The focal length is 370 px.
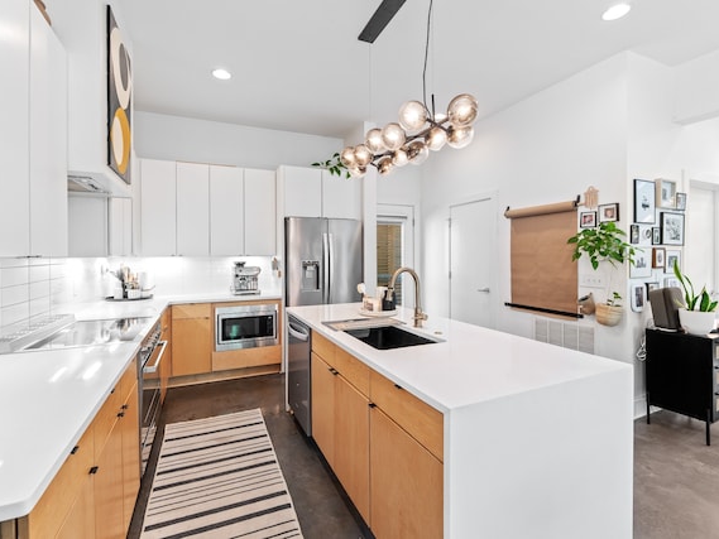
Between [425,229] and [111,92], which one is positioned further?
[425,229]

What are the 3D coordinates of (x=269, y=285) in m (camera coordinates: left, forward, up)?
(1.14, 4.62, -0.21)

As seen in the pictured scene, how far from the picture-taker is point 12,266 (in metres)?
1.94

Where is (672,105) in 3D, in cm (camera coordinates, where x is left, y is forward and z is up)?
(-274, 321, 143)

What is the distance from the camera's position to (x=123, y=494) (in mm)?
1595

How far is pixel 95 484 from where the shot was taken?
1220mm

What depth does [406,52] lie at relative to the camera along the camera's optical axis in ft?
9.75

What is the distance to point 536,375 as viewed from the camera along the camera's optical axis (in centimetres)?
138

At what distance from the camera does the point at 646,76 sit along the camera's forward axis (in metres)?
3.04

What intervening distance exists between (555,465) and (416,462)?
0.49 m

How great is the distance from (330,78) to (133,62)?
1672 millimetres

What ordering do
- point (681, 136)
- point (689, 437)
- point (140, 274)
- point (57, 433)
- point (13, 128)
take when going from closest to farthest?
point (57, 433)
point (13, 128)
point (689, 437)
point (681, 136)
point (140, 274)

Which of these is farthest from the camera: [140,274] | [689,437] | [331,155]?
[331,155]

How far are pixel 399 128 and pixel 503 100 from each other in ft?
7.83

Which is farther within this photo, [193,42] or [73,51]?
[193,42]

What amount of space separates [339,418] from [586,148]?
3.05 meters

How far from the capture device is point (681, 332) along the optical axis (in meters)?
2.83

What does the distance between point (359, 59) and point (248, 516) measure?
3335mm

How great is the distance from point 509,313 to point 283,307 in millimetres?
2514

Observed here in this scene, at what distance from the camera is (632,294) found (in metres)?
2.97

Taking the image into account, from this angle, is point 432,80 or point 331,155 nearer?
point 432,80

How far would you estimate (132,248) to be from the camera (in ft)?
11.5

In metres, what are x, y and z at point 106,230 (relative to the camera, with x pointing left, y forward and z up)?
(1.85, 2.67, 0.29)
